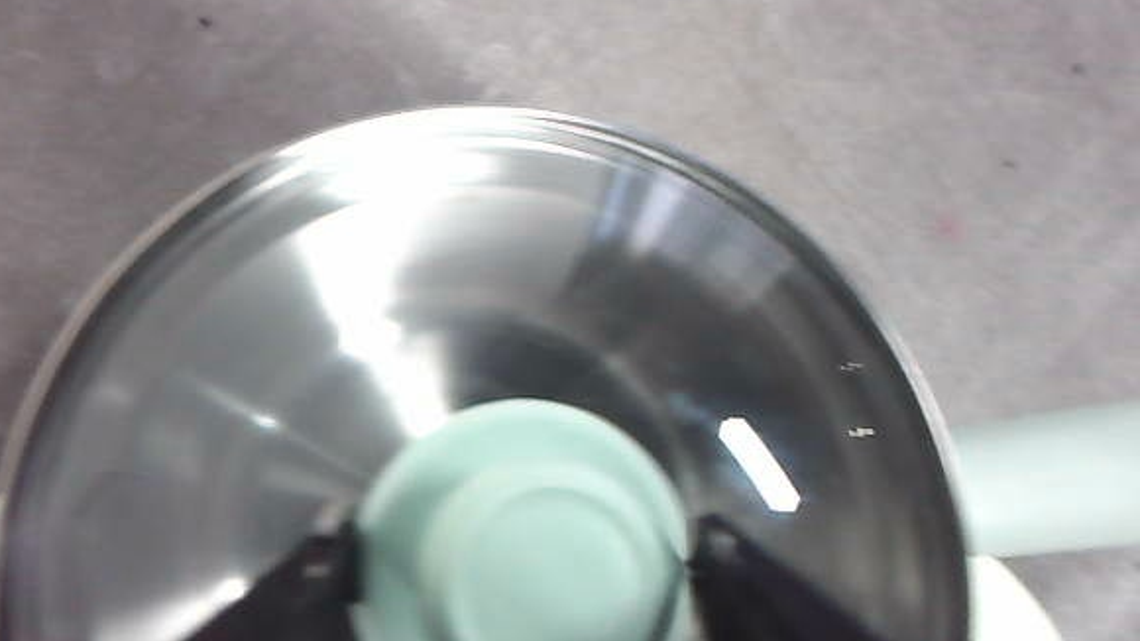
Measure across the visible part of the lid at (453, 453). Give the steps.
Physical size ≈ 15.2 cm
Endpoints: (6, 453), (938, 453)
Size in the image = 938 - 6 = 932 px
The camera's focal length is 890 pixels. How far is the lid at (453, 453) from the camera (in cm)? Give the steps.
Depth = focal length · physical size / size in the image = 890 · 15.2 / 932 = 14.5 cm
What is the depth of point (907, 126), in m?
0.333
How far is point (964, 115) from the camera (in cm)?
33.7
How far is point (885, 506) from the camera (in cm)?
15.5
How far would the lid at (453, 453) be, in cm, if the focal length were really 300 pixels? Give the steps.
Depth = focal length · physical size / size in the image = 300 · 15.2 / 932 = 4.9 cm
